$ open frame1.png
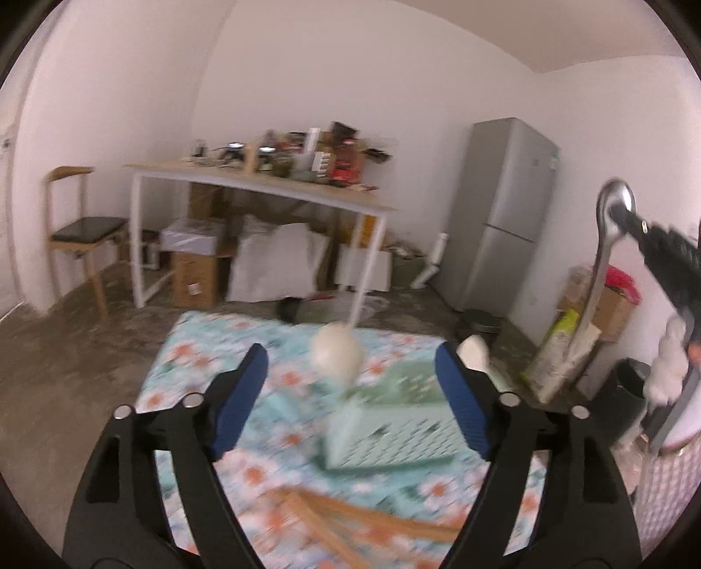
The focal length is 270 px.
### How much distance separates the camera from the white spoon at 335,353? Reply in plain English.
From where the picture was taken, the white spoon at 335,353 is about 0.25 m away.

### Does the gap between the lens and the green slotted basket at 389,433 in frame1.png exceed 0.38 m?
no

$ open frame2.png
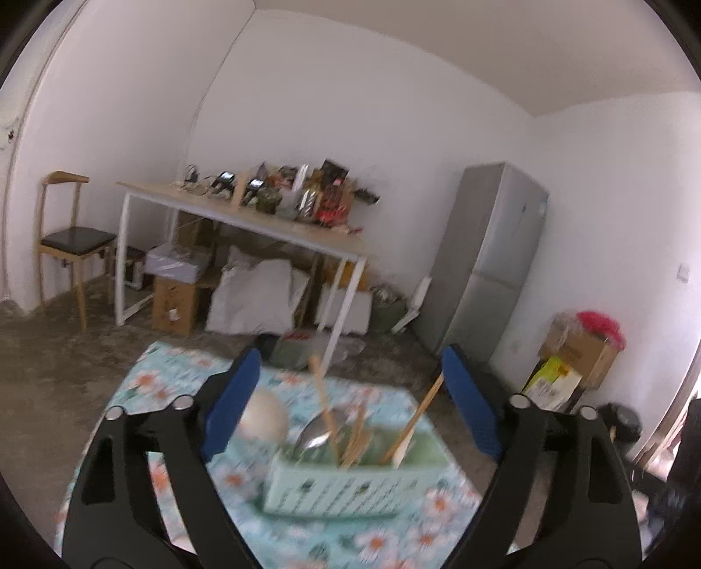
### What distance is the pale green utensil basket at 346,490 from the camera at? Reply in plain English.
Measured from the camera, the pale green utensil basket at 346,490 is 0.21 m away.

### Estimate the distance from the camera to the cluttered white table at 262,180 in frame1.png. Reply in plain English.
The camera depth at the cluttered white table at 262,180 in frame1.png is 0.91 m.

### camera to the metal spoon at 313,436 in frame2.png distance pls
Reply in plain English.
The metal spoon at 313,436 in frame2.png has a depth from the camera of 0.24 m.

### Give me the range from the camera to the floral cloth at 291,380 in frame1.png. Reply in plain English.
The depth of the floral cloth at 291,380 in frame1.png is 0.35 m.

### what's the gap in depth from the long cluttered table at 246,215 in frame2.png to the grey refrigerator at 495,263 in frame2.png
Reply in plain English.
The depth of the grey refrigerator at 495,263 in frame2.png exceeds that of the long cluttered table at 246,215 in frame2.png by 0.84 m.

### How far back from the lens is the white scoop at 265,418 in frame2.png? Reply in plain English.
The white scoop at 265,418 in frame2.png lies at roughly 0.23 m from the camera.

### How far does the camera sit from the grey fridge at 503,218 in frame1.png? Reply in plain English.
From the look of it, the grey fridge at 503,218 in frame1.png is 1.75 m from the camera.

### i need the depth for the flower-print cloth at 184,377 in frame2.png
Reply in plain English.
The estimated depth of the flower-print cloth at 184,377 in frame2.png from the camera is 0.36 m.

